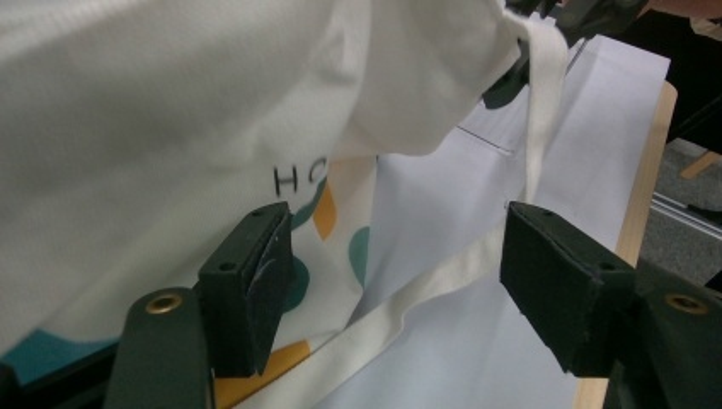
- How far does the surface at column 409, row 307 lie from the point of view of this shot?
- About 247 millimetres.
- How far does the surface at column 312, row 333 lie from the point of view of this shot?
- About 218 millimetres.
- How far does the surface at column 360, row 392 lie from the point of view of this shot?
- About 215 millimetres.
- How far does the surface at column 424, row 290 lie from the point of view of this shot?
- About 251 millimetres.
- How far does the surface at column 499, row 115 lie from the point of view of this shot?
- About 374 millimetres.
